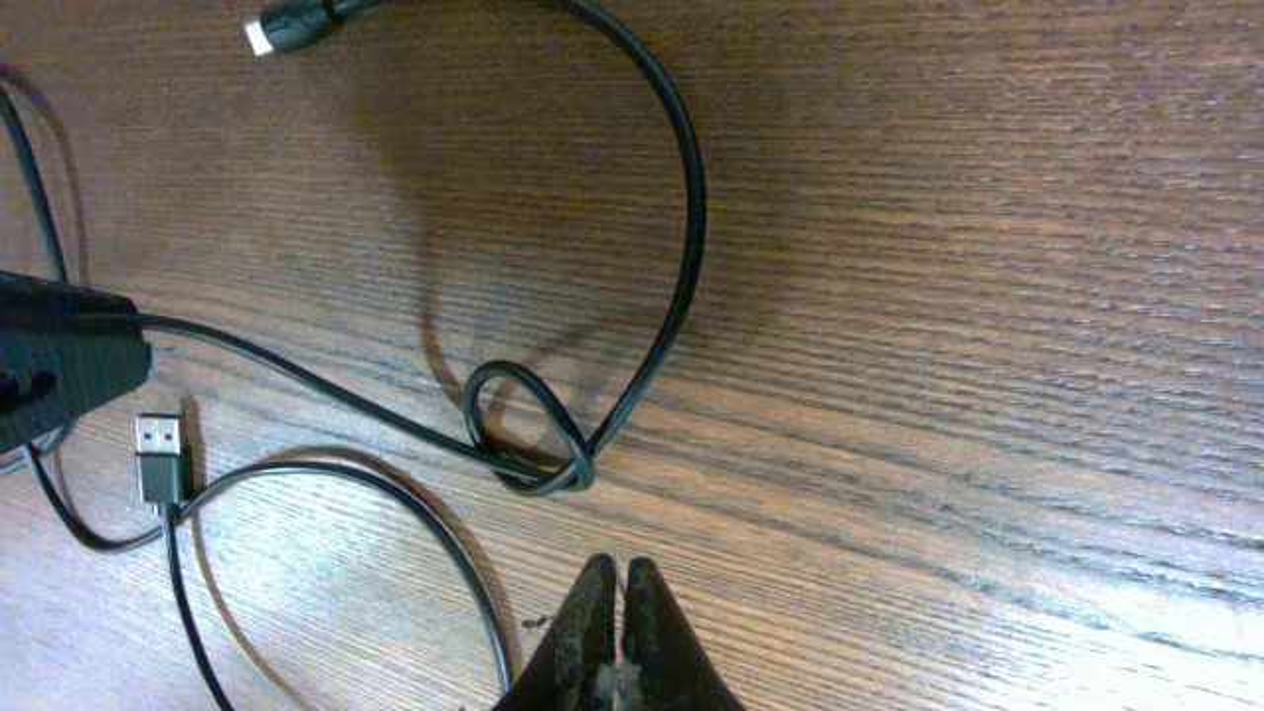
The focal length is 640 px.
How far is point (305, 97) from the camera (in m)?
0.165
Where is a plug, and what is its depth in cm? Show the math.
Pixel: (164, 457)
Edge pixels: (164, 415), (164, 504)
Apparent span = 504 - 415 = 89 px
Physical span ~ 3.0 cm
Distance = focal length * physical span / apparent span = 640 * 3.0 / 89 = 21.6 cm
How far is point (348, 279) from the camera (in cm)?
17.0
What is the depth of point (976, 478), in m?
0.118
